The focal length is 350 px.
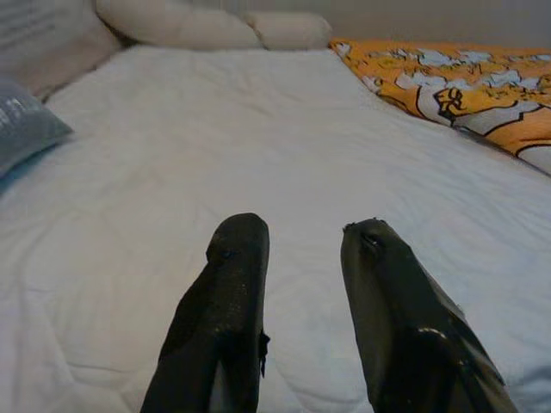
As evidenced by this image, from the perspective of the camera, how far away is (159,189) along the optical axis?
458 mm

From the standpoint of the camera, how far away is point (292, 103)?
2.488ft

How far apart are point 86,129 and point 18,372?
1.423 ft

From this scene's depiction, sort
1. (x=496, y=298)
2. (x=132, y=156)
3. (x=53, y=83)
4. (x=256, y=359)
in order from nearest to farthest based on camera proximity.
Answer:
(x=256, y=359) → (x=496, y=298) → (x=132, y=156) → (x=53, y=83)

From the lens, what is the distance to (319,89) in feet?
2.740

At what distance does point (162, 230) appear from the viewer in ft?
1.314

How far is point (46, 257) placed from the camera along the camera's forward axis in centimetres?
35.5

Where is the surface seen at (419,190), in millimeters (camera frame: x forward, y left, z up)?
(494, -200, 25)

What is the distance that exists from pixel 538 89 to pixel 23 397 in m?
1.147

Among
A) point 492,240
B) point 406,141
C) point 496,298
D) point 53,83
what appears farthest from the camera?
point 53,83

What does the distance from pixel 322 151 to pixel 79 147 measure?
1.263 feet

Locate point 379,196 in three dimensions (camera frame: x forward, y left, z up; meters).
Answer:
(0.475, -0.137, 0.016)

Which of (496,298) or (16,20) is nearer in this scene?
(496,298)

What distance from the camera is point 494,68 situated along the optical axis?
1.037 metres

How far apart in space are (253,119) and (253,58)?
429 millimetres

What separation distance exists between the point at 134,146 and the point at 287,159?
9.58 inches

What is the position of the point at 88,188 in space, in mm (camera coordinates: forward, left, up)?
(458, 250, 27)

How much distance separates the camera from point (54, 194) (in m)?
0.444

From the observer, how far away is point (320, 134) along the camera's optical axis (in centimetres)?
62.9

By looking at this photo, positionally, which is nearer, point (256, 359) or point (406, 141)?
point (256, 359)

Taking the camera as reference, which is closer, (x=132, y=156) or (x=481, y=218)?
(x=481, y=218)

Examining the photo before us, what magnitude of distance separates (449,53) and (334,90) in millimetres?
575

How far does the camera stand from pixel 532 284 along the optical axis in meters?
0.362
